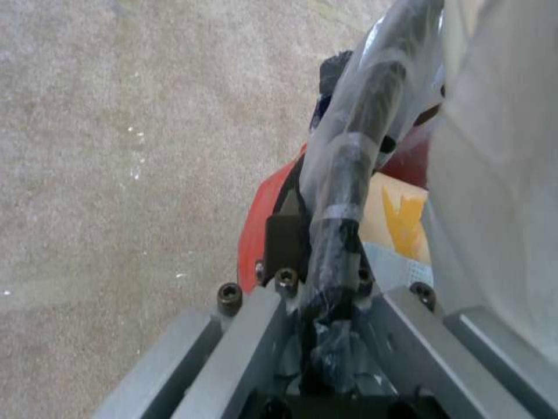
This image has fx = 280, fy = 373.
**Question:** Give the depth of point x=154, y=172 relative to the camera.
A: 69.5 cm
B: 44.4 cm
C: 108.9 cm
**Answer:** B: 44.4 cm

**Question:** What's farther from the viewpoint: point x=74, y=126 or point x=251, y=92?
A: point x=251, y=92
B: point x=74, y=126
**Answer:** A: point x=251, y=92

**Question:** Of point x=293, y=74 and point x=137, y=106, which is a longer way from the camera?
A: point x=293, y=74
B: point x=137, y=106
**Answer:** A: point x=293, y=74

**Question:** What's the range from the camera to point x=300, y=98?
A: 138.6 cm
B: 15.4 cm
C: 66.6 cm
D: 32.0 cm
**Answer:** C: 66.6 cm

**Question:** distance from camera to point x=140, y=240?
A: 40.4 cm
B: 108.5 cm
C: 66.2 cm
**Answer:** A: 40.4 cm

**Question:** how far apart point x=74, y=126 and point x=140, y=240
A: 10.3 cm
B: 16.2 cm
C: 25.6 cm
**Answer:** B: 16.2 cm

**Question:** How much is the distance from point x=300, y=98 to point x=137, y=106?
A: 54.2 cm
B: 35.3 cm
C: 83.4 cm
D: 128.2 cm
**Answer:** B: 35.3 cm

